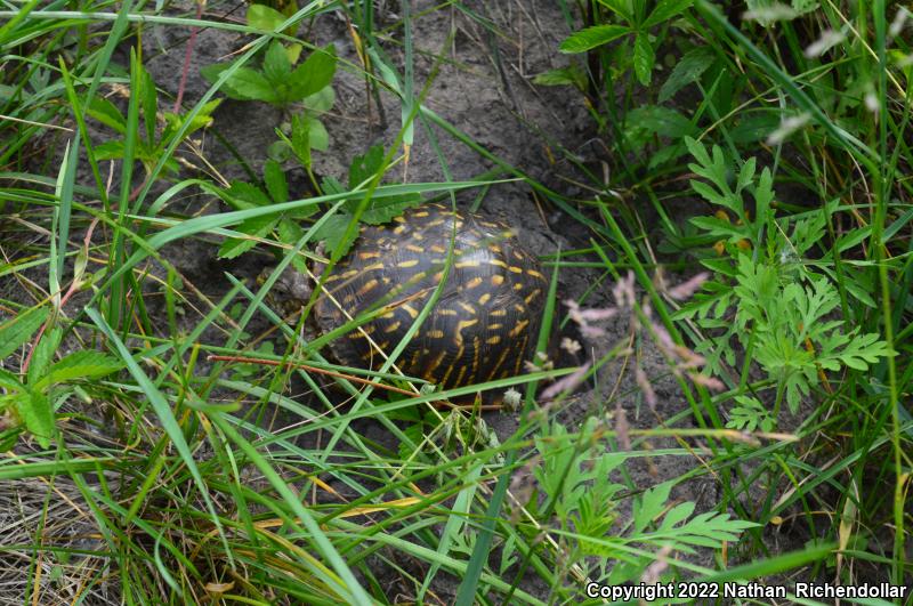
object width the small green plant at (770, 288) ... 9.4 centimetres.
the turtle shell breadth ... 10.6 centimetres.
depth at the small green plant at (770, 288) ... 58.9 centimetres.
